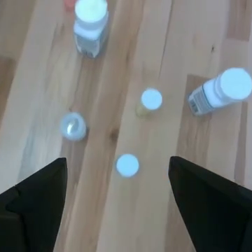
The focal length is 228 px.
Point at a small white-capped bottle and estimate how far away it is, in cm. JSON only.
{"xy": [128, 166], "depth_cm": 26.9}
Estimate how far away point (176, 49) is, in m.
0.36
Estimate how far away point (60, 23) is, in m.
0.36
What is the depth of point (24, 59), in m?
0.35
